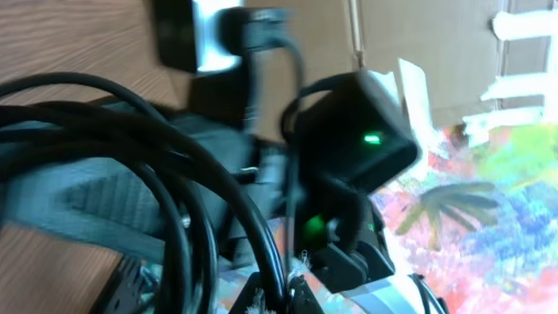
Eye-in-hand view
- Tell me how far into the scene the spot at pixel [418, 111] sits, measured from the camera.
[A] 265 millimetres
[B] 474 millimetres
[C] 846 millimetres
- [C] 846 millimetres
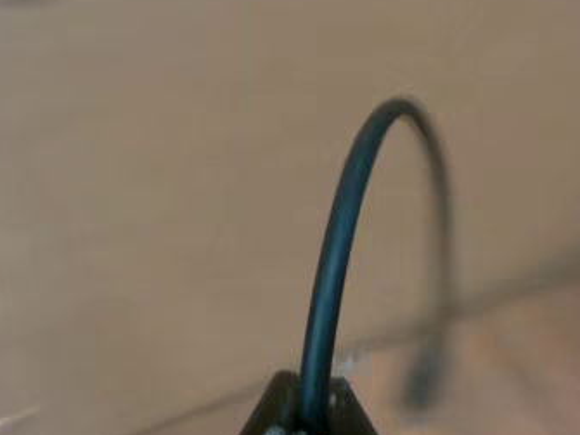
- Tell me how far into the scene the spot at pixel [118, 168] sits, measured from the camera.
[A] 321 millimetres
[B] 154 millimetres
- [A] 321 millimetres
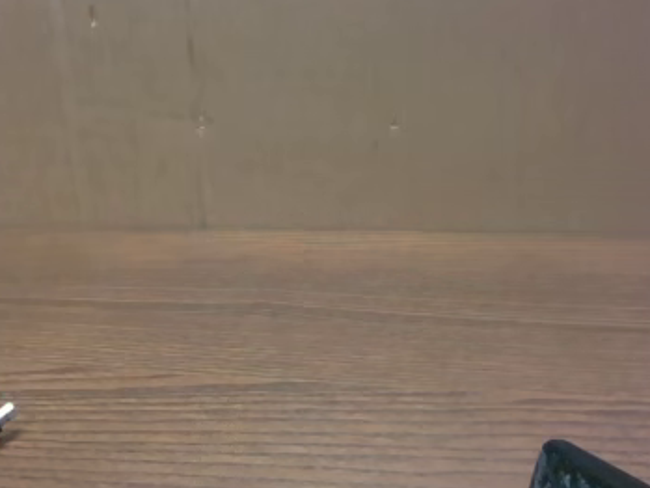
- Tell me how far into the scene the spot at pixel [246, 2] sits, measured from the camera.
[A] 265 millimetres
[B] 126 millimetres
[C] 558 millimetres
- [C] 558 millimetres
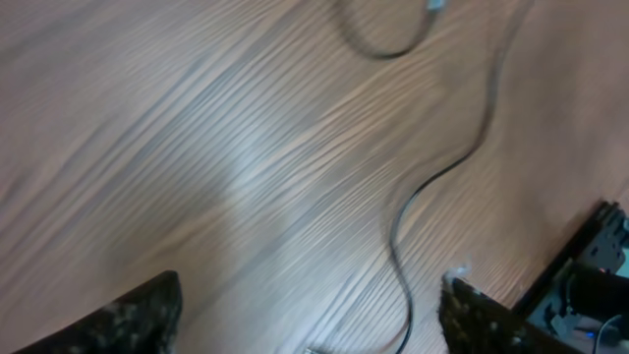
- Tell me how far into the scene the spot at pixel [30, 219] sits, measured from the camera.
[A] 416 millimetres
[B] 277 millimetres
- [B] 277 millimetres
